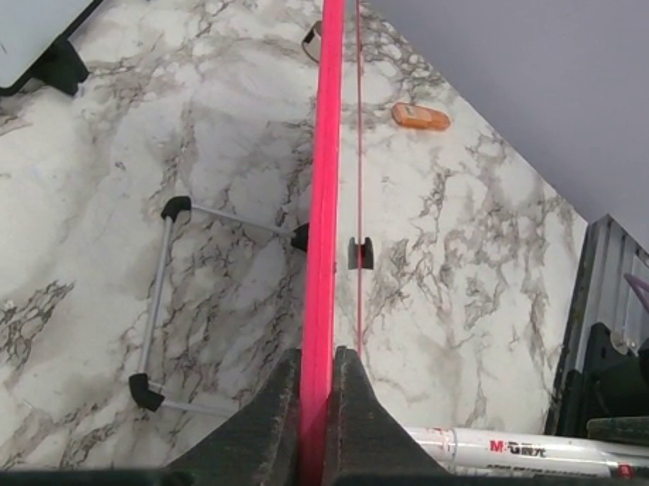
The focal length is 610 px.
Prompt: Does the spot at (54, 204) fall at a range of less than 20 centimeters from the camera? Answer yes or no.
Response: no

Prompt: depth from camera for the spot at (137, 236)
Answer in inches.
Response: Roughly 16.5 inches.

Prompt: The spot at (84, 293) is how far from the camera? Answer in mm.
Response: It's 377 millimeters away.

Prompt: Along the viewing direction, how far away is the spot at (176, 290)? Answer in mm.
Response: The camera is 412 millimeters from the spot at (176, 290).

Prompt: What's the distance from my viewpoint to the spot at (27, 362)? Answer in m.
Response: Somewhere near 0.338 meters.

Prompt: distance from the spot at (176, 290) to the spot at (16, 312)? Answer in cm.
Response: 9.8 centimeters

